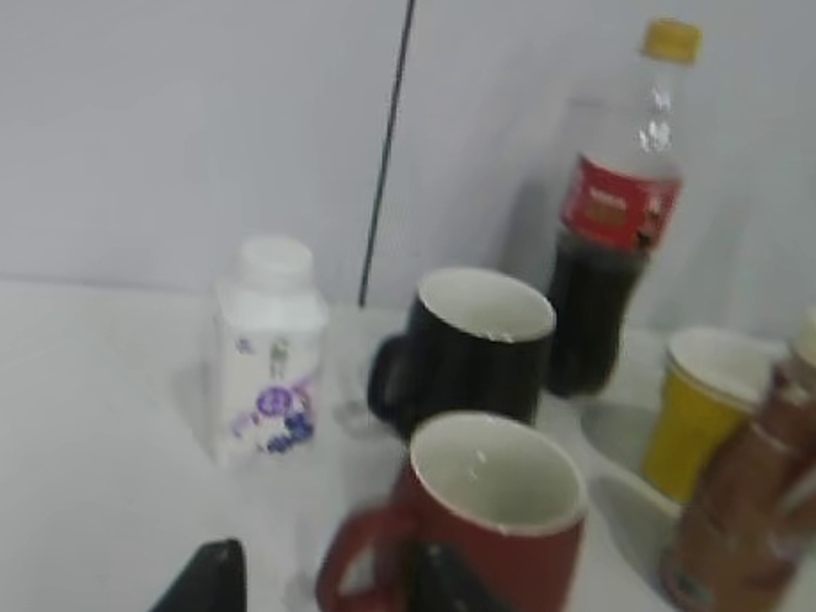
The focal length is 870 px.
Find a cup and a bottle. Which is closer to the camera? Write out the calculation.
Cup: at (486, 488), depth ~ 42.6 cm
Bottle: at (623, 189), depth ~ 52.4 cm
Compare the depths: 42.6 < 52.4
Closer: cup
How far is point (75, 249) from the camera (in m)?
0.621
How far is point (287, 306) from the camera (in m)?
0.444
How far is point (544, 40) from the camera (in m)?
0.571
